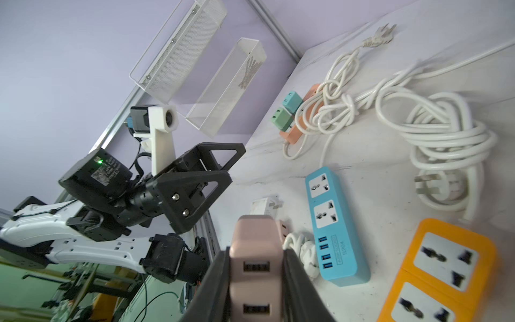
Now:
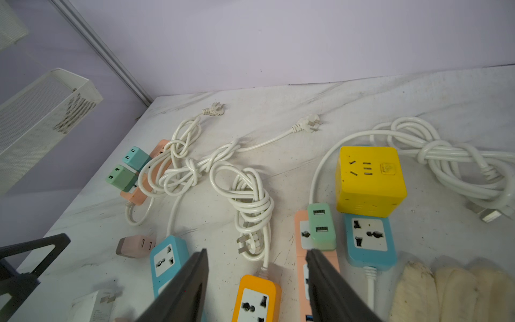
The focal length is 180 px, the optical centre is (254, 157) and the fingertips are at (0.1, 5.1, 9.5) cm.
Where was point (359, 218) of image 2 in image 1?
out of view
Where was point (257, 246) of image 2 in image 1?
[454, 191]
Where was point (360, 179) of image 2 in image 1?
out of view
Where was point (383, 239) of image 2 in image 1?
out of view
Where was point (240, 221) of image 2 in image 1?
[419, 158]
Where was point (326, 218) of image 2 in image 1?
out of view
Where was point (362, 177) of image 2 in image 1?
out of view
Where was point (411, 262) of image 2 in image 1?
out of view
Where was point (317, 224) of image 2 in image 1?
out of view
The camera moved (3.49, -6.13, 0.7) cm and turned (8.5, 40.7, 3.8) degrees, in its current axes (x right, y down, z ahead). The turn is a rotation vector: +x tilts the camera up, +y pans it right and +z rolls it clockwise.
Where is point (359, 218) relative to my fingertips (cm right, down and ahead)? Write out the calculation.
In image 1: out of view, so can't triangulate
Estimated depth: about 23.1 cm
Right of the camera: about 13.4 cm
Down from the camera: about 7.2 cm
From the fingertips = (right, down, depth) - fingertips = (13.4, 7.2, 23.1) - (0.1, 5.1, 9.5) = (13.3, 2.1, 13.6) cm
Would closing now pinch that exact spot? no
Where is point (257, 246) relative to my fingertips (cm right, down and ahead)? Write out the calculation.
In image 1: (454, 191)
Lens distortion: small, but non-square pixels can throw off triangulation
Estimated depth: about 25.9 cm
Right of the camera: about 0.4 cm
Down from the camera: about 12.0 cm
From the fingertips = (right, down, depth) - fingertips = (0.4, 12.0, 25.9) - (0.1, 5.1, 9.5) = (0.3, 6.9, 16.4) cm
Would closing now pinch that exact spot? no
